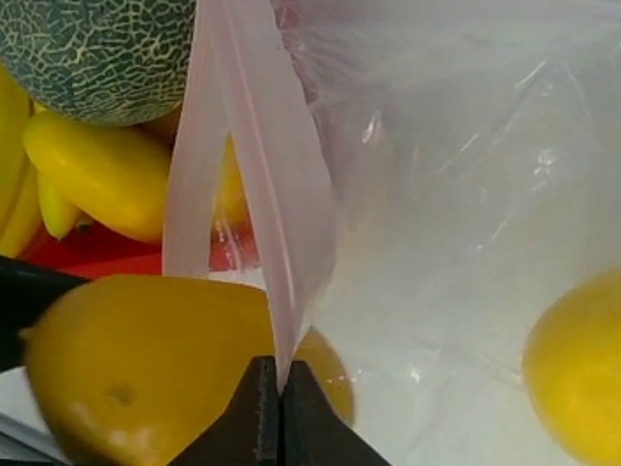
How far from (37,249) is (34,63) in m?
0.18

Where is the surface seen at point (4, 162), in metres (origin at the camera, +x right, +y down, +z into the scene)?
(-0.187, -0.043, 0.416)

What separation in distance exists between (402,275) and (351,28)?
0.438 ft

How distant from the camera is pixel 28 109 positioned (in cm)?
42.3

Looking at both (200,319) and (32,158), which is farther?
(32,158)

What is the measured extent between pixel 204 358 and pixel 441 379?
22.5cm

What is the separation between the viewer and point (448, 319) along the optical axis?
35.7 centimetres

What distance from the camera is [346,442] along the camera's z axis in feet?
0.31

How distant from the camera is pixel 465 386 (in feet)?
1.16

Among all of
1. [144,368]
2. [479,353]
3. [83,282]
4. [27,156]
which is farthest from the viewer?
[27,156]

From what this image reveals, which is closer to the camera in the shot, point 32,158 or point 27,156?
point 32,158

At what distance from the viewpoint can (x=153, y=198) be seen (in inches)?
15.39

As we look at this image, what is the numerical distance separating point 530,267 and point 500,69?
9.5 cm

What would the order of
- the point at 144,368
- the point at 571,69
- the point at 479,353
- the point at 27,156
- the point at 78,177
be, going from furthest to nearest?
the point at 27,156, the point at 78,177, the point at 479,353, the point at 571,69, the point at 144,368

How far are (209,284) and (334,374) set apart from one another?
1.62 inches

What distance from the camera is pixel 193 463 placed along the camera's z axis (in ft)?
0.28

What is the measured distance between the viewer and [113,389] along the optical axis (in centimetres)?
16.0

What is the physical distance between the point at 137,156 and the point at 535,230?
0.21 meters

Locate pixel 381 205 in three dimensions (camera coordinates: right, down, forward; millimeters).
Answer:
(37, -14, 369)

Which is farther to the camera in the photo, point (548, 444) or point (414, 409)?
point (414, 409)

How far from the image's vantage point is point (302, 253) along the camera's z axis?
0.505ft

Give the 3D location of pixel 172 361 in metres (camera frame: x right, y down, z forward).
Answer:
(-0.033, 0.031, 0.162)

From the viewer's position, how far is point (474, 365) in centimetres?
35.0
